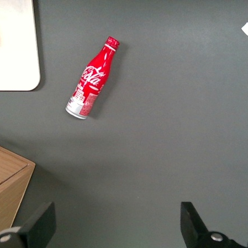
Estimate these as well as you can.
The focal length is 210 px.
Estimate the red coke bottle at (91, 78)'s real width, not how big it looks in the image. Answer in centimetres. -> Just about 5.1 cm.
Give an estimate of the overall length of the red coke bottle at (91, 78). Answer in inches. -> Maybe 7.3 in.
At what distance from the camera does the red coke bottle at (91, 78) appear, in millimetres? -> It's roughly 448 mm from the lens.
